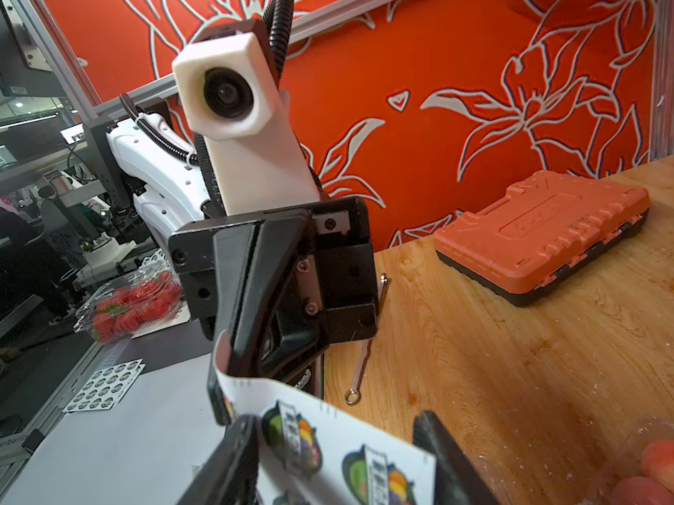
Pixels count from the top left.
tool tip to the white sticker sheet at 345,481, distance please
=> 0.7 inches.
